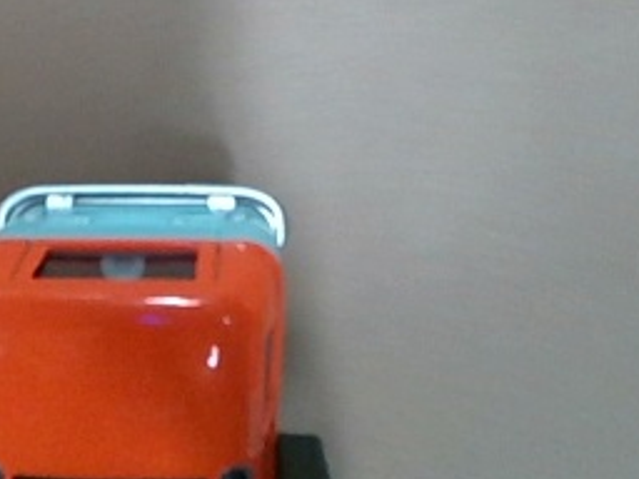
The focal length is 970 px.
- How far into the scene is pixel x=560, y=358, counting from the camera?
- Approximately 21.7cm.
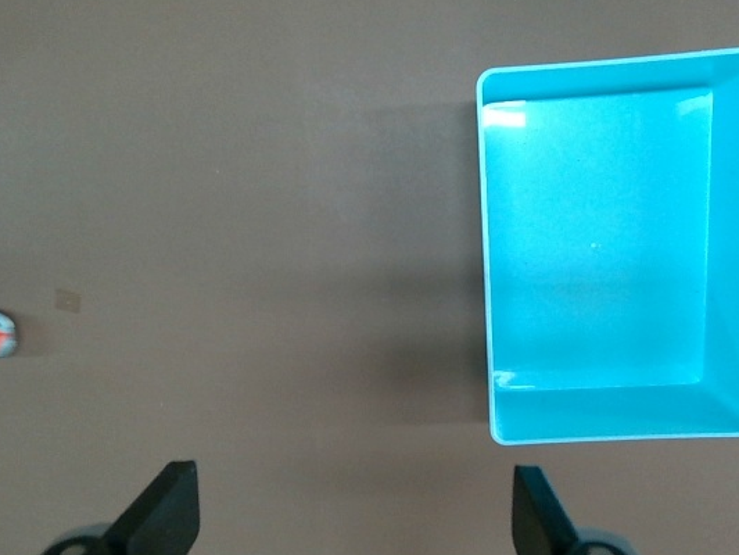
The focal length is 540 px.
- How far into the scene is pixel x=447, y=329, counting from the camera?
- Approximately 55.7cm.
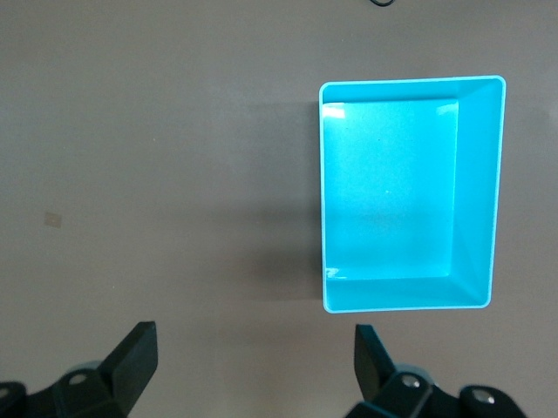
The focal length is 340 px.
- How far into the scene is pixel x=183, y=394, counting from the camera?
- Approximately 62.0cm.
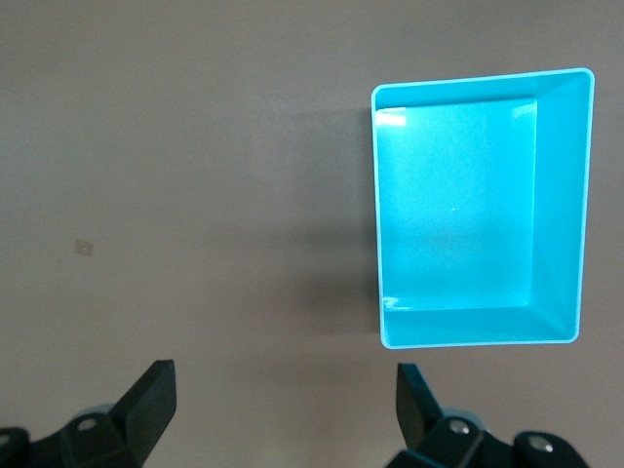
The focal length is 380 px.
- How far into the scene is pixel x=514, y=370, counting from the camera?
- Approximately 56.8cm.
